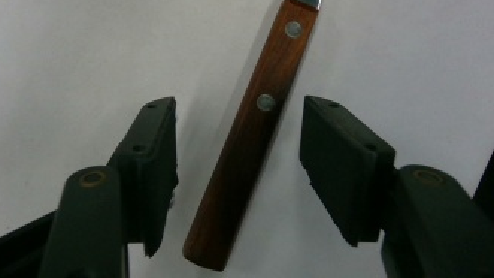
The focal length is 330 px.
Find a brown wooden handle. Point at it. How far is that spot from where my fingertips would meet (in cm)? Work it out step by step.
Where the fingertips would meet: pixel (240, 120), depth ≈ 11.4 cm
Brown wooden handle: pixel (217, 223), depth ≈ 11.3 cm
Ahead = object depth - fingertip depth = 11.3 - 11.4 = -0.1 cm
Right of the fingertips ≈ -0.8 cm
Down from the fingertips ≈ 3.6 cm
Straight-line distance = √(ahead² + right² + down²) = √((-0.1)² + (-0.8)² + 3.6²) = 3.7 cm
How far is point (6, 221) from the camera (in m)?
0.124
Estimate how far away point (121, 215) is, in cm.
5.8
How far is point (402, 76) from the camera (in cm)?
12.0
